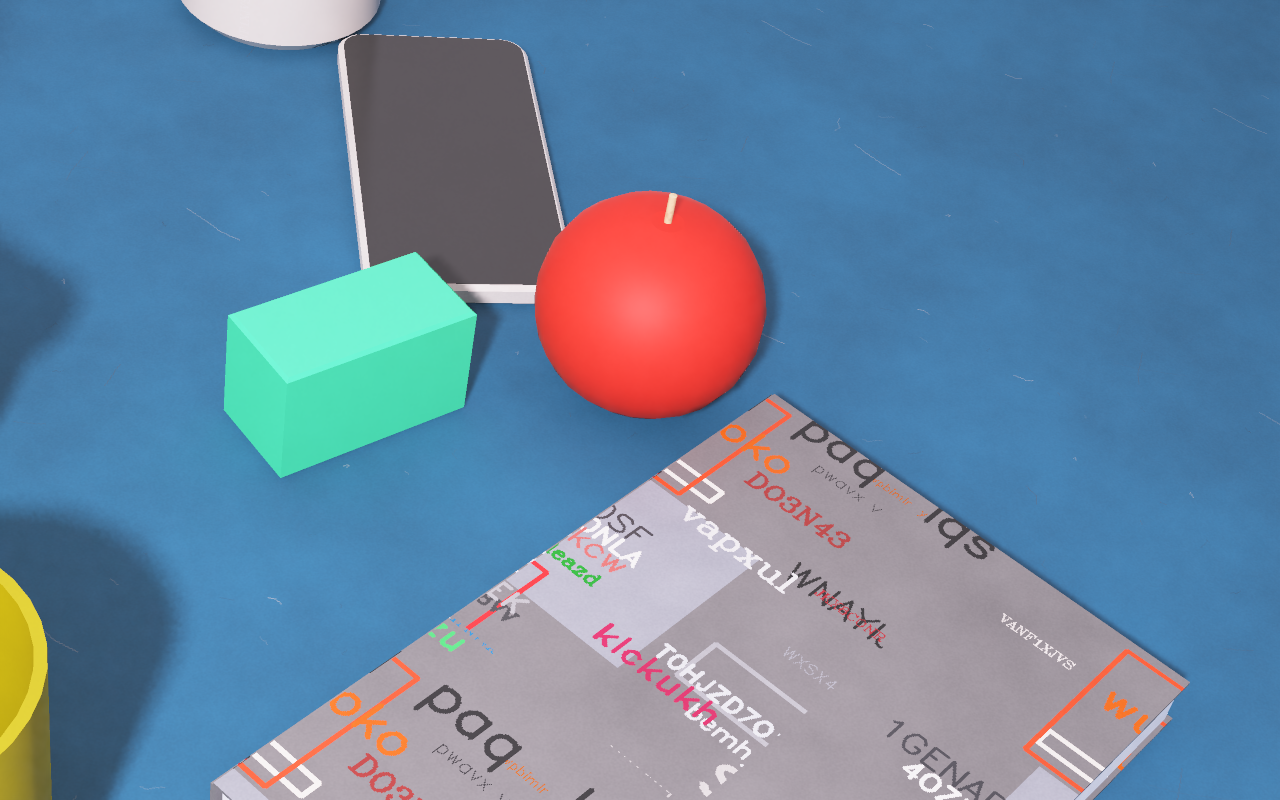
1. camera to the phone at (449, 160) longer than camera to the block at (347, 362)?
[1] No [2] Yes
2
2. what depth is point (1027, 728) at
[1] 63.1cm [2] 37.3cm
1
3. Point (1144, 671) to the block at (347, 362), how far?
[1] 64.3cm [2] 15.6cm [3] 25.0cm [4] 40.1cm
3
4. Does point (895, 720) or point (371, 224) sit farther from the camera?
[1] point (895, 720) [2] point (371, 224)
2
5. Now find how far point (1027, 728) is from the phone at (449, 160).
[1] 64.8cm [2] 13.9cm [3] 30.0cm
3
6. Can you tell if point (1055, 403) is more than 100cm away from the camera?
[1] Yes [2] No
2
